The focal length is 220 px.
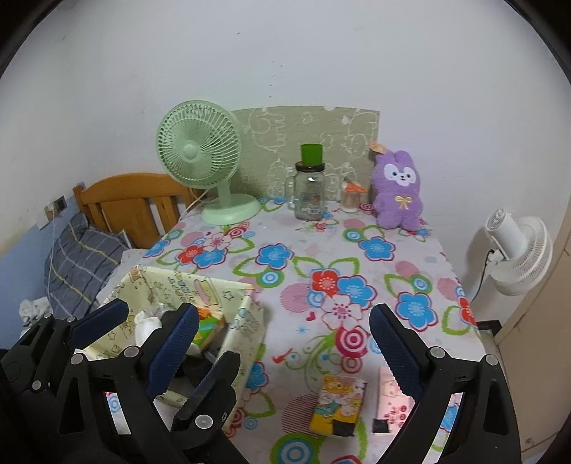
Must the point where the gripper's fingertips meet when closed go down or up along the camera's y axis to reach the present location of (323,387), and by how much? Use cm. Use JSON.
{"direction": "down", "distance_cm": 12.2}

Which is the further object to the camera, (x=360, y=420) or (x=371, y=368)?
(x=371, y=368)

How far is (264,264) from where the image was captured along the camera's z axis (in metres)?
0.420

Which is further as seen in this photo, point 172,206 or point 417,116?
point 172,206

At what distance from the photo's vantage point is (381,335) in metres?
0.094

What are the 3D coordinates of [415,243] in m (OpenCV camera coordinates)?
(0.309, -0.003, 0.449)

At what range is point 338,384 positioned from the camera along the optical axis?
205 millimetres

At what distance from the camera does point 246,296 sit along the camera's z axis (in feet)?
0.748

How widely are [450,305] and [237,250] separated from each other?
439 mm

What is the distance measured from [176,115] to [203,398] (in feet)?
1.635

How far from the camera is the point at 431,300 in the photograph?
311mm

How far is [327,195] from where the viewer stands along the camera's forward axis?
25.63 inches

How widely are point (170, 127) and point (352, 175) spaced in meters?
0.501

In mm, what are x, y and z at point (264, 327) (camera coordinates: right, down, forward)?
(-26, 111, 280)

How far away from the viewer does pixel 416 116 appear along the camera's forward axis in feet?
1.477

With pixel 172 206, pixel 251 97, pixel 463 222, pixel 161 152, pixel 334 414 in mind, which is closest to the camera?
pixel 334 414

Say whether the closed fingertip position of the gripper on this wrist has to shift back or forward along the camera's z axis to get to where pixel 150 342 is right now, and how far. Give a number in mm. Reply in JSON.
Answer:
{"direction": "back", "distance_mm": 59}

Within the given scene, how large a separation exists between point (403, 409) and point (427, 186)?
2.003 ft

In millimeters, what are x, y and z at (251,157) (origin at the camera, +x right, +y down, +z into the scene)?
(-98, -265, 629)

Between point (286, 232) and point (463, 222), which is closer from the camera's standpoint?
point (286, 232)

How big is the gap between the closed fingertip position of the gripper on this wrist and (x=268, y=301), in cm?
22.4

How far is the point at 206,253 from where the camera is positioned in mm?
461

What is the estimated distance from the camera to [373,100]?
461 mm

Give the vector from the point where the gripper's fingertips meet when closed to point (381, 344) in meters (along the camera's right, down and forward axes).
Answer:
(0.047, 0.012, -0.037)

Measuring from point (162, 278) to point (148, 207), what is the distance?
0.702 m

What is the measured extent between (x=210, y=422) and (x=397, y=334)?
0.084 meters

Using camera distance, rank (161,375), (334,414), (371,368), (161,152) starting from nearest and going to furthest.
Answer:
(161,375) → (334,414) → (371,368) → (161,152)
